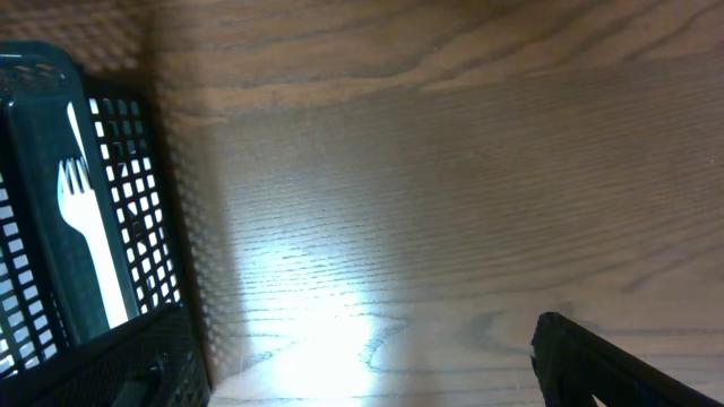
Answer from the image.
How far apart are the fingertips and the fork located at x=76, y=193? 0.26 metres.
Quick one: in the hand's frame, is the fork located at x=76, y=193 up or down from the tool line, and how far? Down 0.03 metres.
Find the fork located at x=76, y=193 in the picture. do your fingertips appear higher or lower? Lower.
